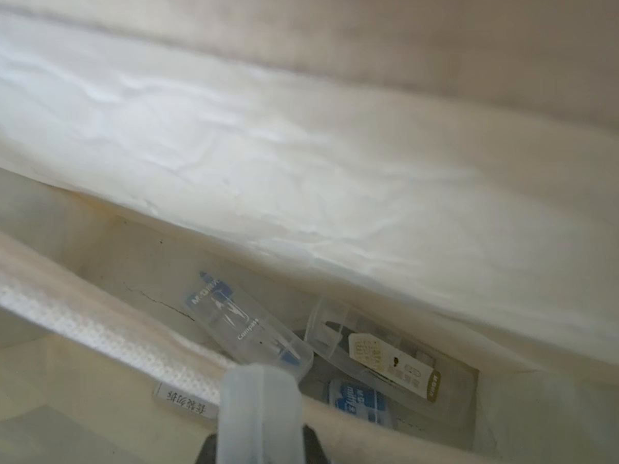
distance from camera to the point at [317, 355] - 26 centimeters.
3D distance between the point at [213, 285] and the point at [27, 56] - 25 centimeters.
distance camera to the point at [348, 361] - 26 centimeters.
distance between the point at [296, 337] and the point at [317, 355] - 2 centimeters.
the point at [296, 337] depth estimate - 26 centimeters.
